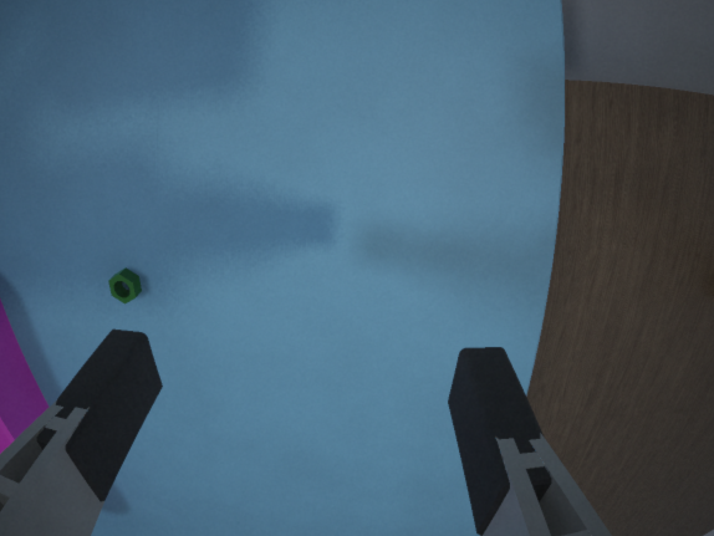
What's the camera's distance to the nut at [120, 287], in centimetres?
15.5 centimetres.
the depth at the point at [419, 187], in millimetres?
It's about 144 millimetres away.
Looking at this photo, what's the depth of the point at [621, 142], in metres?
The point at [621, 142] sits about 0.934 metres away.
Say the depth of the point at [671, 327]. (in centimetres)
The point at [671, 327] sits about 123.7 centimetres away.
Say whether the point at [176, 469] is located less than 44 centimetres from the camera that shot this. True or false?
True.
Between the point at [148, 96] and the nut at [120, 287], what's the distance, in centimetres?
Straight line: 8.3 centimetres.
